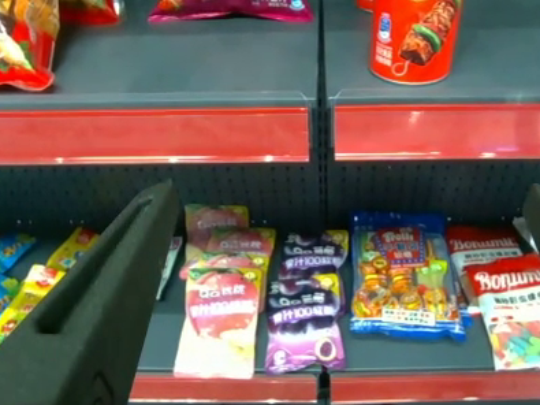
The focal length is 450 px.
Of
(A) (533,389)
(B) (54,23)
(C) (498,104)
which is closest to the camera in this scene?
(C) (498,104)

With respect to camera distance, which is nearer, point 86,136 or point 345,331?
point 86,136

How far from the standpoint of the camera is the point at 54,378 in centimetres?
7.2

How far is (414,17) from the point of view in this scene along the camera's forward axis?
30.7cm

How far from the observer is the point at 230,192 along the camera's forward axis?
77.4cm

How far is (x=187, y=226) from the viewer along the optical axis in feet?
2.630

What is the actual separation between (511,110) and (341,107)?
12.1cm

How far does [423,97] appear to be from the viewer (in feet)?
1.016

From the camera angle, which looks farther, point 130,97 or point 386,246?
point 386,246

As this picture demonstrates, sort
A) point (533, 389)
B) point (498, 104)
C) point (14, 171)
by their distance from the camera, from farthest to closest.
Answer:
point (14, 171)
point (533, 389)
point (498, 104)

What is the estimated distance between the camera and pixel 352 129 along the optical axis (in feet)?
1.052

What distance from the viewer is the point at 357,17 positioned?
45.9 cm

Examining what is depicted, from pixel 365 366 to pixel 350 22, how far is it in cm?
43.2

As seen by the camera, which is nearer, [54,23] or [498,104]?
[498,104]

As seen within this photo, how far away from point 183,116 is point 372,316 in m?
0.411

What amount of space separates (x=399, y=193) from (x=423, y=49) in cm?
45.4

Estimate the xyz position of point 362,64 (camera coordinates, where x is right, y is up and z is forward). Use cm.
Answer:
(7.9, 11.5, 36.9)

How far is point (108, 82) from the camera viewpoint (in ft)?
1.223

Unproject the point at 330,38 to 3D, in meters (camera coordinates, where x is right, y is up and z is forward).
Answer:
(0.058, 0.153, 0.418)

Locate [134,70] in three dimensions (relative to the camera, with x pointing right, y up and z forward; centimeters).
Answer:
(-11.1, 11.0, 39.0)

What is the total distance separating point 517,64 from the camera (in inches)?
13.52

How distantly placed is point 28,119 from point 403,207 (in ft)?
1.934

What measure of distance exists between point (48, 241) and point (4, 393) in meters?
0.846
